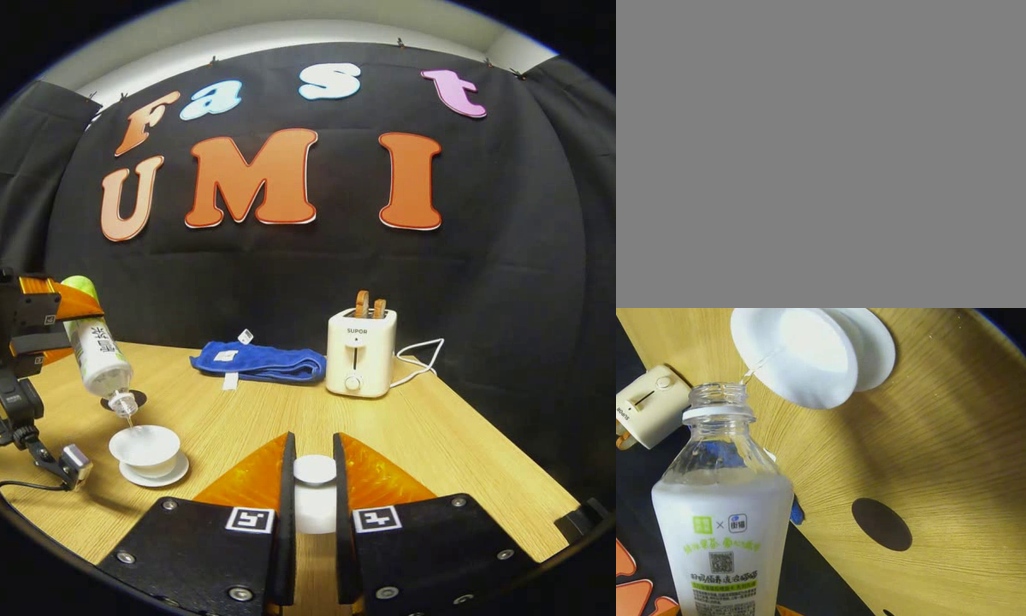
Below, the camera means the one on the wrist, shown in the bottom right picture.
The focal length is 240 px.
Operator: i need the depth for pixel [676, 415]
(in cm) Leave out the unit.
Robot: 39.1
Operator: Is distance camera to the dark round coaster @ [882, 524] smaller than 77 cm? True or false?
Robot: true
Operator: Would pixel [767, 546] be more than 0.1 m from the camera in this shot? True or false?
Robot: false
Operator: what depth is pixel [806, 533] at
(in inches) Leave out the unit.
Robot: 21.9
